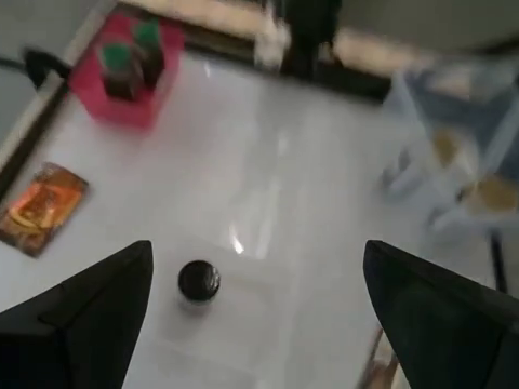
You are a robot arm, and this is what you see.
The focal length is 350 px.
What direction, left or right, puts the gripper in line with the black lid located at (199, 275)? Reply in plain English.
In this image, the black lid located at (199, 275) sits on the gripper's left.

How far must I push the gripper forward so the fingertips line up with the black lid located at (199, 275)? Reply in plain English.
Counting only the direction the gripper points, the black lid located at (199, 275) is ahead of the jaw tips by 21.9 cm.

Vertically, in the tool's frame, how far is it from the tool tip's line to the black lid located at (199, 275)? Reply in plain English.
In the tool frame, the up-or-down offset from the tool line to the black lid located at (199, 275) is 14.5 cm down.

